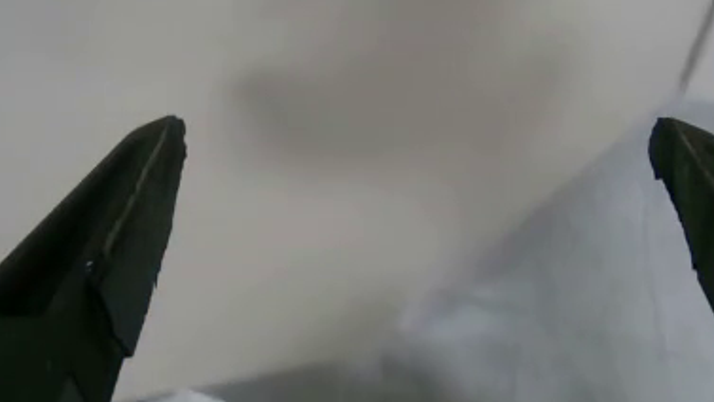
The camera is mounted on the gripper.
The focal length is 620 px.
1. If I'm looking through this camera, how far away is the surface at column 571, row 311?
Roughly 644 millimeters.
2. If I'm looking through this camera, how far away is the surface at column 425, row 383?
Roughly 689 millimeters.
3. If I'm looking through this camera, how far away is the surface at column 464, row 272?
Roughly 682 millimeters.
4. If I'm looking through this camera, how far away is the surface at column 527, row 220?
Roughly 655 millimeters.
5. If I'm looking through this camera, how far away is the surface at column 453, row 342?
Roughly 682 millimeters.
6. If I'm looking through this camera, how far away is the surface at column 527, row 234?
Roughly 651 millimeters.
